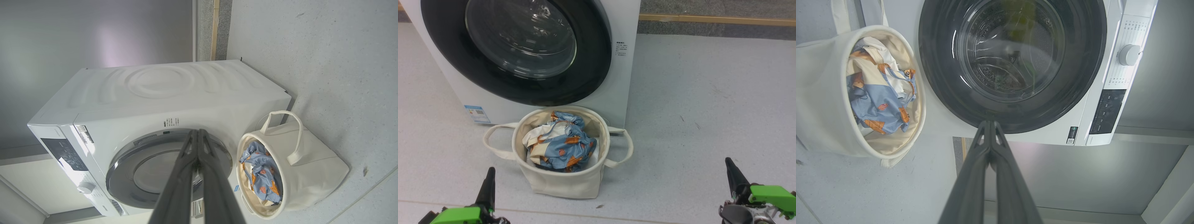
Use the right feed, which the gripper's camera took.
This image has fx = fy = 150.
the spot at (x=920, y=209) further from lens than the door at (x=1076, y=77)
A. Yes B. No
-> A
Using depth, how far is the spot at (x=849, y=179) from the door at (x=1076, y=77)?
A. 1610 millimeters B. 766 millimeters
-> B
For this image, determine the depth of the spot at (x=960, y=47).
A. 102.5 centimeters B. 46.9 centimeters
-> B
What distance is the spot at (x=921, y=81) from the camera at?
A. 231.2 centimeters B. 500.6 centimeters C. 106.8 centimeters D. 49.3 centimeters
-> D
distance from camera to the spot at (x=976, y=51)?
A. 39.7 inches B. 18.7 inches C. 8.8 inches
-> B
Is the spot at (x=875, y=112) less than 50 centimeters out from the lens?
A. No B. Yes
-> B
